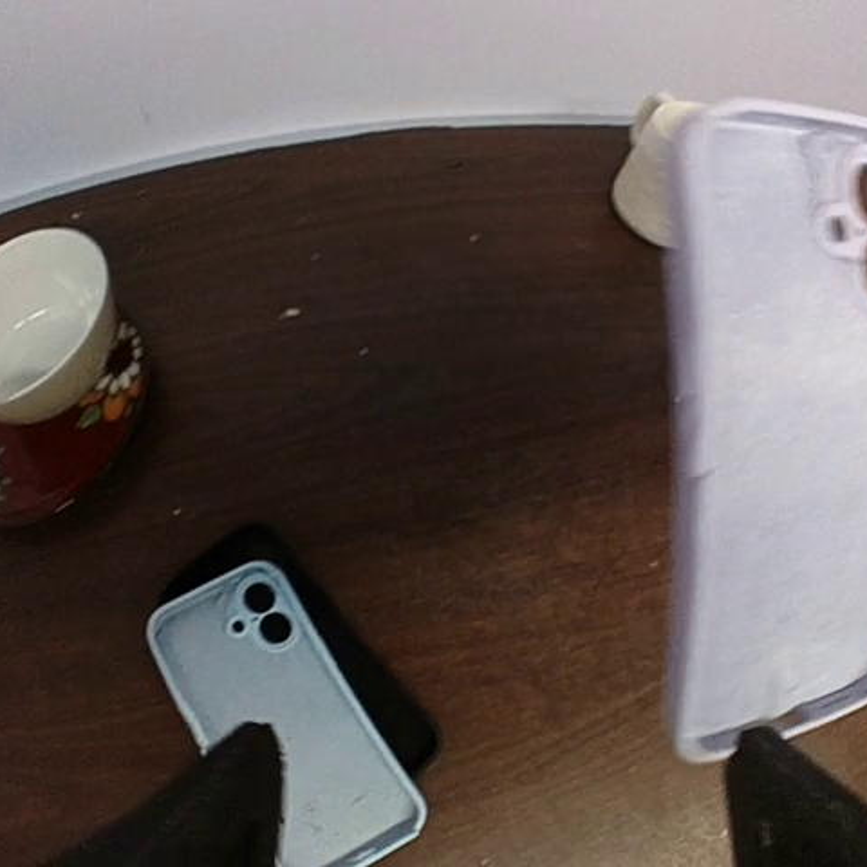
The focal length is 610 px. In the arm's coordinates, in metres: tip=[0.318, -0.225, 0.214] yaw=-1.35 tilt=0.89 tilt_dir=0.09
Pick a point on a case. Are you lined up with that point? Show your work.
Case: pixel (801, 416)
Spot straight below the gripper: (435, 741)
Error right in the picture: about 0.069 m
Error up in the picture: about 0.073 m
Picture right, in the arm's axes = (cos(yaw), sin(yaw)) = (cos(-1.35), sin(-1.35)) = (0.219, -0.976)
Picture up, in the arm's axes = (-sin(yaw), cos(yaw)) = (0.976, 0.219)
Move = error right * picture right + error up * picture up = 0.069 * (0.219, -0.976) + 0.073 * (0.976, 0.219) = (0.086, -0.051) m
New position = tip + move = (0.318, -0.225) + (0.086, -0.051) = (0.404, -0.276) m
Distance to move = sqrt(0.086^2 + (-0.051)^2) = 0.100 m
Lined up (within 0.02 m)? 0.100 >= 0.02, so no
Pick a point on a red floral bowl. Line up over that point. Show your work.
Red floral bowl: pixel (42, 466)
Spot straight below the gripper: (435, 741)
Error right in the picture: about -0.235 m
Error up in the picture: about 0.120 m
Picture right, in the arm's axes = (cos(yaw), sin(yaw)) = (cos(-1.35), sin(-1.35)) = (0.219, -0.976)
Picture up, in the arm's axes = (-sin(yaw), cos(yaw)) = (0.976, 0.219)
Move = error right * picture right + error up * picture up = -0.235 * (0.219, -0.976) + 0.120 * (0.976, 0.219) = (0.066, 0.256) m
New position = tip + move = (0.318, -0.225) + (0.066, 0.256) = (0.384, 0.031) m
Distance to move = sqrt(0.066^2 + 0.256^2) = 0.264 m
Lined up already (within 0.02 m)? 0.264 >= 0.02, so no
